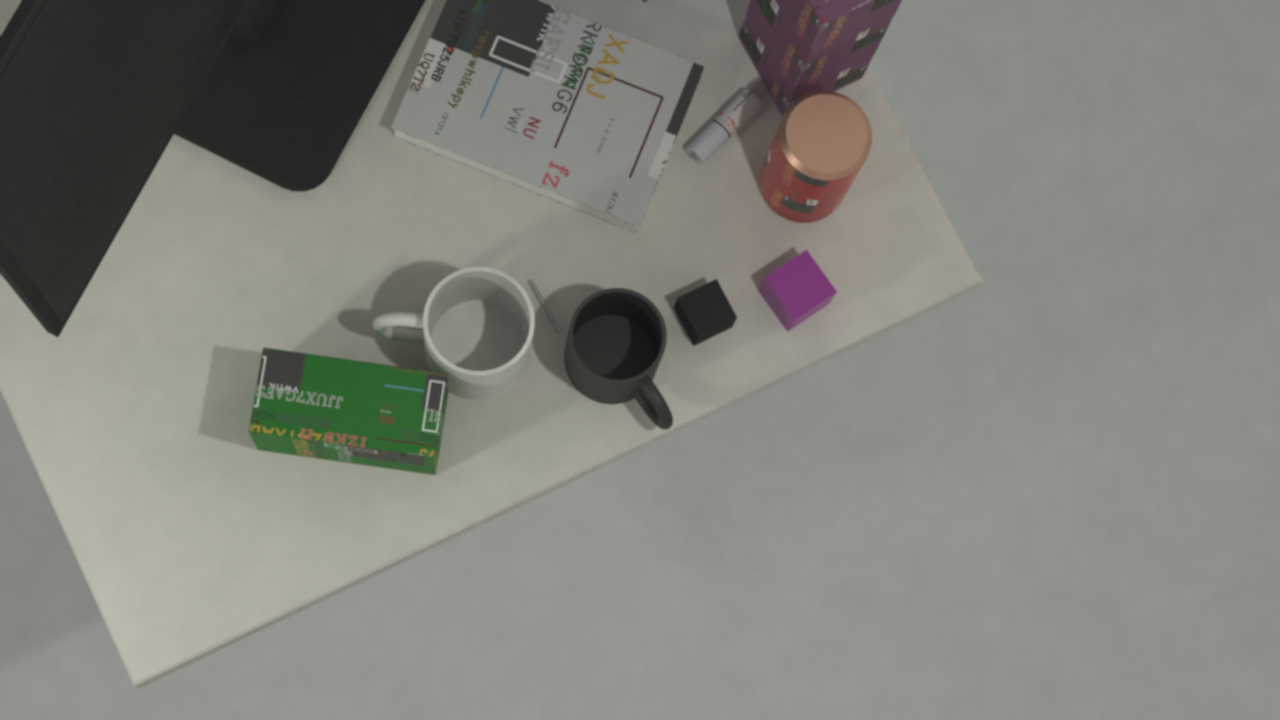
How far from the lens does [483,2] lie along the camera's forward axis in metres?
1.731

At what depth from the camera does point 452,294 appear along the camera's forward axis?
1.661m

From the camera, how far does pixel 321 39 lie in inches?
68.06

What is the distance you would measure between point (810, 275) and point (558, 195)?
196 millimetres

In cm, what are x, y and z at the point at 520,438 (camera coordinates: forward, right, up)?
(168.7, -8.7, -5.7)

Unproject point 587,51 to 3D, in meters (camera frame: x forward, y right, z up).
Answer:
(1.729, -0.039, 0.231)

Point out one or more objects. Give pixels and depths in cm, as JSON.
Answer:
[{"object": "battery", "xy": [723, 126], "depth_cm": 172.9}, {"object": "mug", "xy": [471, 331], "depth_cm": 169.7}]

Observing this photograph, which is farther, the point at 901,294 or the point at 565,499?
the point at 565,499

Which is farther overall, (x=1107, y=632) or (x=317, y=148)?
(x=1107, y=632)

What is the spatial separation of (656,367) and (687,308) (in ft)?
0.217

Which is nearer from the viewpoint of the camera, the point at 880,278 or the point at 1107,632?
the point at 880,278

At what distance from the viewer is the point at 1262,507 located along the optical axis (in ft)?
8.203

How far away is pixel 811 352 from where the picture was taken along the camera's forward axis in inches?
67.59

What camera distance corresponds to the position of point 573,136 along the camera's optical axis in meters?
1.714

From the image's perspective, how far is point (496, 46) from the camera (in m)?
1.725

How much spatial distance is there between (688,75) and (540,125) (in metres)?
0.118

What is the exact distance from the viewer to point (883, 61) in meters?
2.574

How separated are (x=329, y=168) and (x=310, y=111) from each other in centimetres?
4.6
